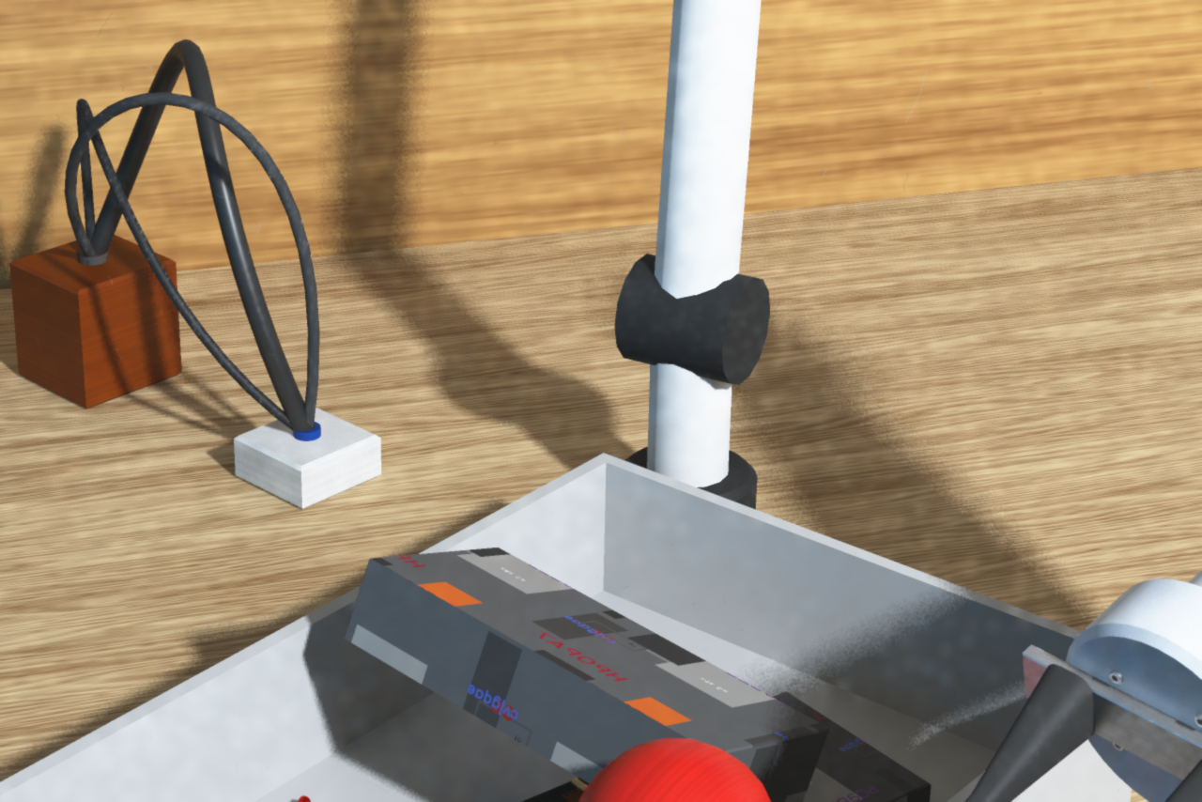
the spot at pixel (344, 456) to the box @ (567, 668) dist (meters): 0.39
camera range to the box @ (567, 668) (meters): 1.07
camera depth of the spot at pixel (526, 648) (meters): 1.07
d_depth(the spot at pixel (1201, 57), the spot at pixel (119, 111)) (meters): 0.51
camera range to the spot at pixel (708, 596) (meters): 1.30
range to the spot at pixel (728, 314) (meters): 1.32
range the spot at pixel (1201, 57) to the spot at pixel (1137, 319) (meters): 0.30
